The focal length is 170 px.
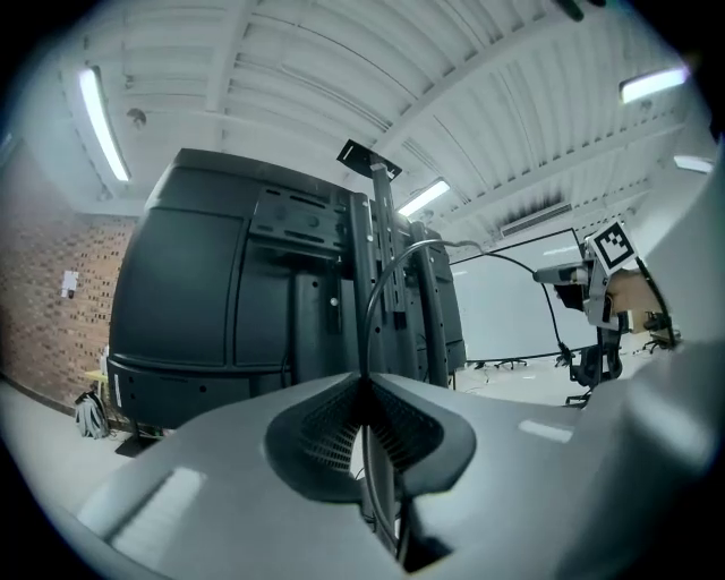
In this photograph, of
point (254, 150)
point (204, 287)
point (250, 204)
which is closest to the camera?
point (204, 287)

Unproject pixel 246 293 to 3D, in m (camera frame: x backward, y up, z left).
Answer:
(-0.304, -0.008, 0.232)

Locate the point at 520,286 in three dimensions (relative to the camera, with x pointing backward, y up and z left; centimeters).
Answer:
(-104.8, 3.0, -123.1)

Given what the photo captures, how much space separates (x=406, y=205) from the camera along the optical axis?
69.42 inches

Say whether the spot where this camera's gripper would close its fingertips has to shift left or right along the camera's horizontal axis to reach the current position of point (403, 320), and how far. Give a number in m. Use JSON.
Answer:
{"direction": "right", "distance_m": 0.113}

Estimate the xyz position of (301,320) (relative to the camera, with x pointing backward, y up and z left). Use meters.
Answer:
(-0.334, -0.062, 0.123)

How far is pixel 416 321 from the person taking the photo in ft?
1.766

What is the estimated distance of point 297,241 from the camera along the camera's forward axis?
305 mm

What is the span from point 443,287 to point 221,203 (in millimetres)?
831

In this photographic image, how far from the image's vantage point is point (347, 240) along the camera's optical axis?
0.368m

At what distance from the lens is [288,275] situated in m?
0.364

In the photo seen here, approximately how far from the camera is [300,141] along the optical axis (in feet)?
4.200

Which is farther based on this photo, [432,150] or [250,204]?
[432,150]

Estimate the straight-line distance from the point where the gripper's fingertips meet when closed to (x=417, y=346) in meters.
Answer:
0.460

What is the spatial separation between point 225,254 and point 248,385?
26.2cm

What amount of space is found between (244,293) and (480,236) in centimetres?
405.2

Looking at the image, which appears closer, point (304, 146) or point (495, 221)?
point (304, 146)

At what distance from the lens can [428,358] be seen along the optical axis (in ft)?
1.325

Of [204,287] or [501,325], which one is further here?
[501,325]

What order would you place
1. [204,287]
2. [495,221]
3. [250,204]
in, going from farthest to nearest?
[495,221] > [250,204] > [204,287]

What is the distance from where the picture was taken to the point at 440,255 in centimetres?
59.9

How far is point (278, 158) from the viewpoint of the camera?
55.84 inches

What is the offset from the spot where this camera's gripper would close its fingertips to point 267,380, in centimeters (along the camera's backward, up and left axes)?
(-16.7, -11.8, 18.6)

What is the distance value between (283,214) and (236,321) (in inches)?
8.88

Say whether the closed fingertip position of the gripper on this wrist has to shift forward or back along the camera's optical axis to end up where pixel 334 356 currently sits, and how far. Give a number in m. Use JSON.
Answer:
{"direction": "forward", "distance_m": 0.235}

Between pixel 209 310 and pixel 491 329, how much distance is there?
5.339 ft

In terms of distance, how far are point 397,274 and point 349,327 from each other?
17.8 centimetres
